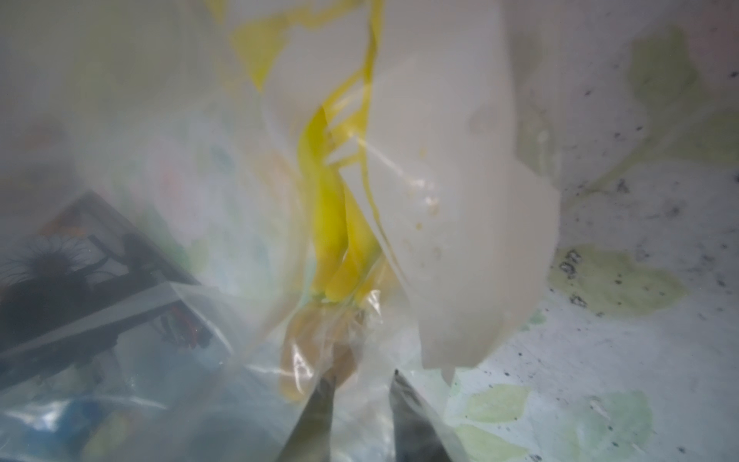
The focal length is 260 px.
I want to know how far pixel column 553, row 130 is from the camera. 10.9 centimeters
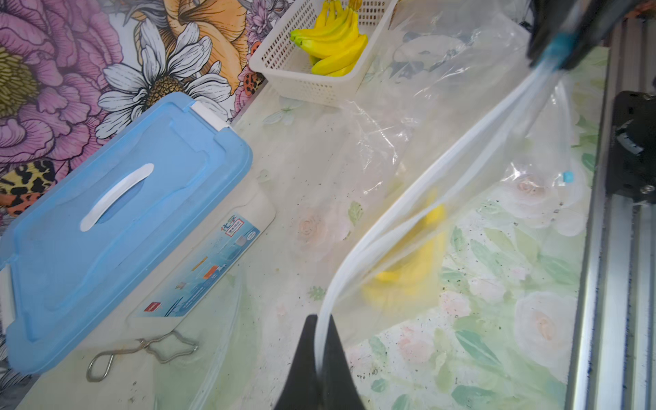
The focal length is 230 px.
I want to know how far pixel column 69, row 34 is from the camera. 34.8 centimeters
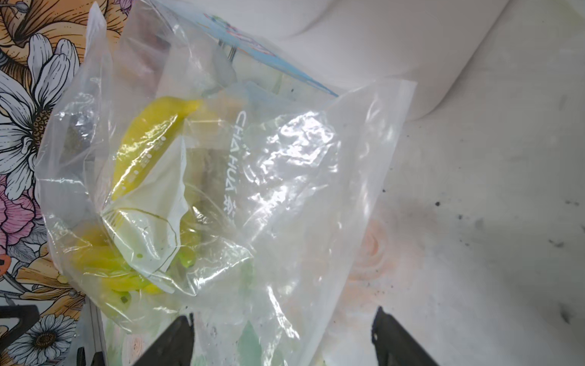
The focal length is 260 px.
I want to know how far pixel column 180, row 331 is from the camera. 8.3 centimeters
